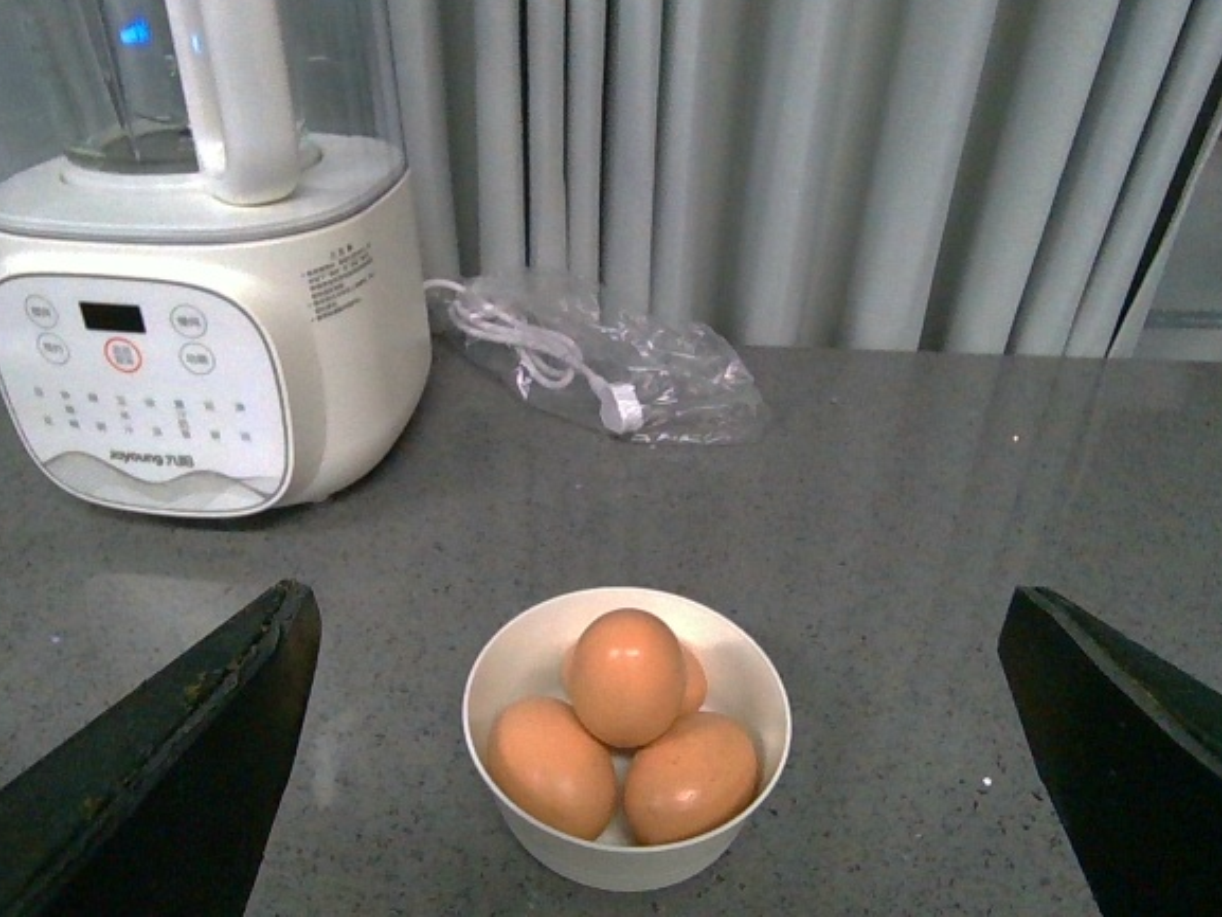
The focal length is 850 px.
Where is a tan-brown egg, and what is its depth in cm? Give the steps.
Position in the image: (625, 672)
Opposite edges: (582, 722), (672, 632)
Size in pixels = sqrt((672 - 582)^2 + (722 - 632)^2) = 127 px
Real size ≈ 4.4 cm
Distance = focal length * real size / size in pixels = 850 * 4.4 / 127 = 29.4 cm
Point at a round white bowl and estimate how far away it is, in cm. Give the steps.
Position in the image: (517, 663)
Opposite edges: (564, 596), (700, 869)
Size in pixels = sqrt((700 - 564)^2 + (869 - 596)^2) = 305 px
Real size ≈ 11.7 cm
Distance = focal length * real size / size in pixels = 850 * 11.7 / 305 = 32.6 cm
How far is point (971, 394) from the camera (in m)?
0.610
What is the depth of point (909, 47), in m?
0.576
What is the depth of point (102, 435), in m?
0.418
